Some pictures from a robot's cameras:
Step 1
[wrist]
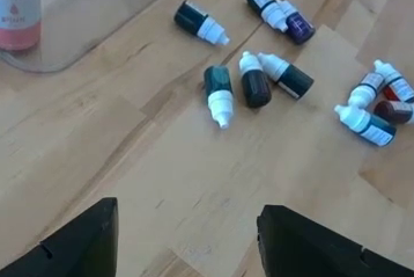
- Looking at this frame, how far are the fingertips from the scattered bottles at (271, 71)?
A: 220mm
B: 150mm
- A
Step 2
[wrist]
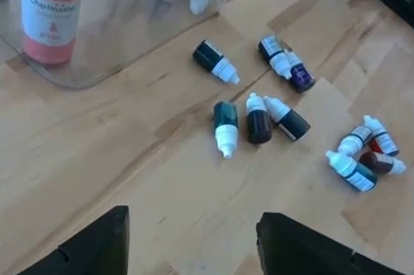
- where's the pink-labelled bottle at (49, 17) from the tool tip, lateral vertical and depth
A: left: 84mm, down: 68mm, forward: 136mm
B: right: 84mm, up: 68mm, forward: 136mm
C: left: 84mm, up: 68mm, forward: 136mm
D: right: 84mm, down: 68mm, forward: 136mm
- C
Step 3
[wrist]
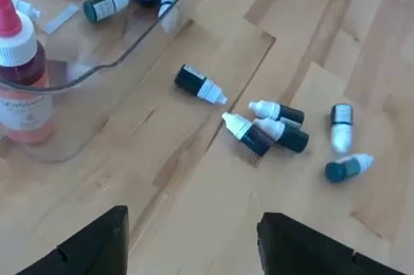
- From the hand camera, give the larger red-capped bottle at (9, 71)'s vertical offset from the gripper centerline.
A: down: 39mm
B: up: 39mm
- B
